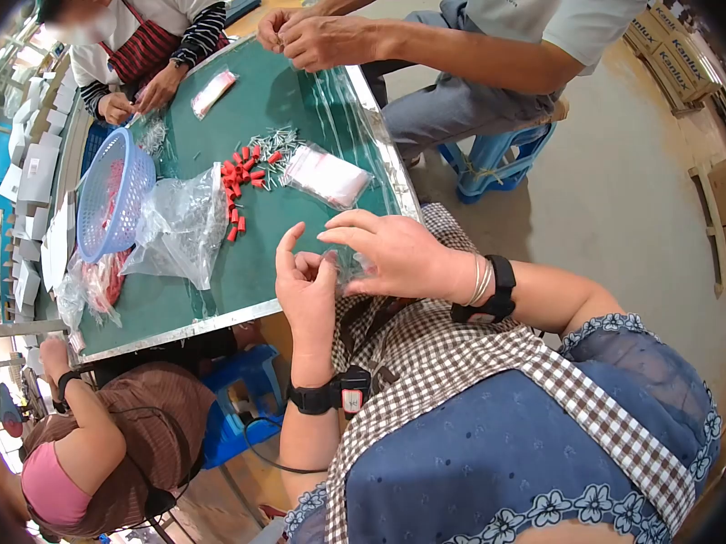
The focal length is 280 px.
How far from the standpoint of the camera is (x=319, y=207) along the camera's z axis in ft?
1.229

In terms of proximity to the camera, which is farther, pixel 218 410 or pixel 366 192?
pixel 218 410

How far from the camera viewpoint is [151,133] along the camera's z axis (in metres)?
0.439

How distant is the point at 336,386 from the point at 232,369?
2.394 feet

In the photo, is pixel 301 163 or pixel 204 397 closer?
pixel 301 163

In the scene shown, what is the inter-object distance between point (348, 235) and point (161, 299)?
1.358 feet

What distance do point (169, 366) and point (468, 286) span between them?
75.5 centimetres

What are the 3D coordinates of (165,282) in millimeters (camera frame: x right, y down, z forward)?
(-371, 21, 427)

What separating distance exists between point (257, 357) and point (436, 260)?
927mm

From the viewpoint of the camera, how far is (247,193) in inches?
15.81

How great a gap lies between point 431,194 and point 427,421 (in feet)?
3.330

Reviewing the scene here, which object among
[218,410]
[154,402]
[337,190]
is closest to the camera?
[337,190]

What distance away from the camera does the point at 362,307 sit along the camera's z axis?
566mm

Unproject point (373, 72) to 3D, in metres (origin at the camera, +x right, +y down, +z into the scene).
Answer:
(0.034, -0.570, 0.648)

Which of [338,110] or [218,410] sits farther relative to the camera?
[218,410]

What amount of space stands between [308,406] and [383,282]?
0.168 meters

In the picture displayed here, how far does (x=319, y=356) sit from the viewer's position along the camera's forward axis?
0.964 ft

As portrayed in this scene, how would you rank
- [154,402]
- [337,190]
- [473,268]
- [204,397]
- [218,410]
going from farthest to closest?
[218,410] → [204,397] → [154,402] → [337,190] → [473,268]

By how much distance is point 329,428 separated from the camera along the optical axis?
12.04 inches

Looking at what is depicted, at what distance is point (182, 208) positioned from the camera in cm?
35.1

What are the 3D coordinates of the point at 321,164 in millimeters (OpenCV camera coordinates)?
(-56, -148, 359)

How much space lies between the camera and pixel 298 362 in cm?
29.6

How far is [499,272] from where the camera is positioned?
273mm
